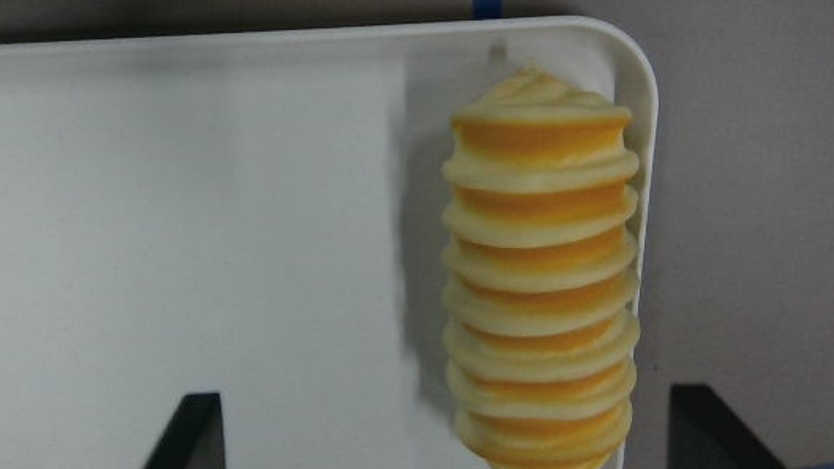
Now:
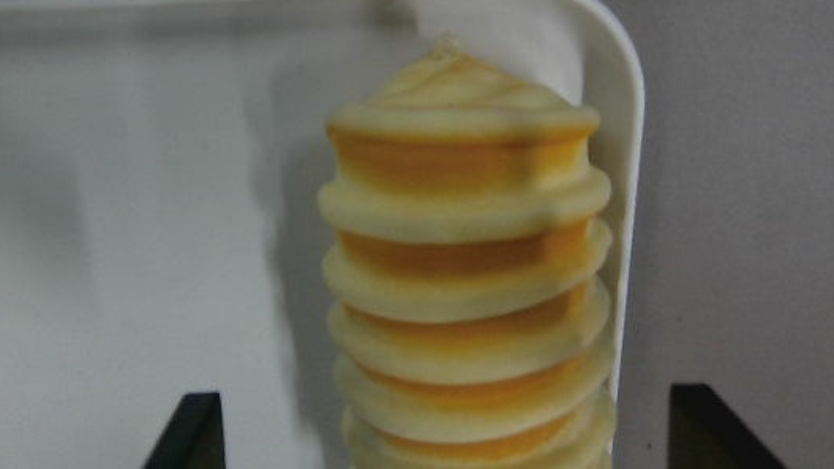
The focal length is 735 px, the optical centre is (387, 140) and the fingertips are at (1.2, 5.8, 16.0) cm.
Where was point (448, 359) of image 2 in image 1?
[535, 275]
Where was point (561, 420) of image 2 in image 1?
[606, 323]
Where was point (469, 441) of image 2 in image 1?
[546, 334]
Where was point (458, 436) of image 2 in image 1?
[539, 331]
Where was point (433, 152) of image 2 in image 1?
[530, 133]
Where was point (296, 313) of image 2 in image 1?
[408, 263]
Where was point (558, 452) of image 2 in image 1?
[603, 347]
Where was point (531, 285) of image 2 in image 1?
[589, 222]
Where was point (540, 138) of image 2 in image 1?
[597, 124]
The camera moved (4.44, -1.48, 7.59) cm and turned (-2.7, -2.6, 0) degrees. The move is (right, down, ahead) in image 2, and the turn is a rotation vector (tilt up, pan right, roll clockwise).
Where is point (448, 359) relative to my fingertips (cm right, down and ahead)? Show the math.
Match in image 1: (535, 275)
Lens distortion: small
With the camera's turn undone = (535, 275) rotated by (2.7, 2.6, 0) degrees = (569, 241)
Parallax in x = 569 − 448 = 121 px
Pixels from centre = 569 − 387 = 182 px
Depth = (focal length × move right − pixels from centre × move ahead) / parallax = (735 × 4.44 − 182 × 7.59) / 121 = (3263.4 − 1381.38) / 121 = 1882.02 / 121 = 15.6 cm
Right of the camera = (x − centre x) × depth / focal length = (448 − 387) × 15.6 / 735 = 1.3 cm
Down from the camera = (y − centre y) × depth / focal length = (359 − 140) × 15.6 / 735 = 4.6 cm
From the fingertips = (right, down, depth) − fingertips = (1.3, 4.6, 15.6) − (1.2, 5.8, 16.0) = (0.1, -1.2, -0.4) cm
Would closing now pinch that exact spot? maybe
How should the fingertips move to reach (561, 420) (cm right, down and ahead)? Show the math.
Match in image 1: (606, 323)
Lens distortion: small
With the camera's turn undone = (606, 323) rotated by (2.7, 2.6, 0) degrees = (640, 289)
Parallax in y = 289 − 420 = -131 px
Pixels from centre = 289 − 140 = 149 px
Depth = (focal length × move down − pixels from centre × move ahead) / parallax = (735 × (-1.48) − 149 × 7.59) / (-131) = (-1087.8 − 1130.91) / (-131) = -2218.71 / (-131) = 16.9 cm
Right of the camera = (x − centre x) × depth / focal length = (561 − 387) × 16.9 / 735 = 4.0 cm
Down from the camera = (y − centre y) × depth / focal length = (420 − 140) × 16.9 / 735 = 6.4 cm
From the fingertips = (right, down, depth) − fingertips = (4.0, 6.4, 16.9) − (1.2, 5.8, 16.0) = (2.8, 0.6, 0.9) cm
Would closing now pinch that exact spot? maybe
